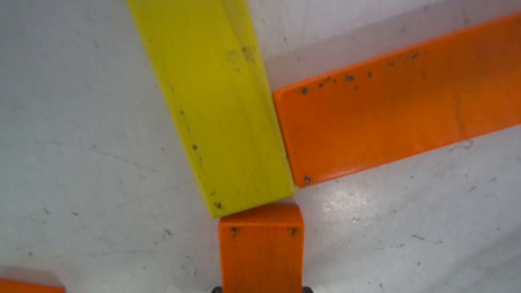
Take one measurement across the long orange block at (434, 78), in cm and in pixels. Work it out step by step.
Real size ≈ 2.9 cm
Edge pixels: (423, 41), (454, 143)
Apparent size = sqrt((454 - 423)^2 + (143 - 41)^2) = 107 px
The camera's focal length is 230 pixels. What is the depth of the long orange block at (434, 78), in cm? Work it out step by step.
Depth = focal length * real size / apparent size = 230 * 2.9 / 107 = 6.2 cm
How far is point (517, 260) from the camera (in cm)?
9.8
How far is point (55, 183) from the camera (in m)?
0.083
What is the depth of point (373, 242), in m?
0.094
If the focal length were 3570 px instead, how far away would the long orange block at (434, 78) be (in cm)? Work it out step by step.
Depth = focal length * real size / apparent size = 3570 * 2.9 / 107 = 96.8 cm
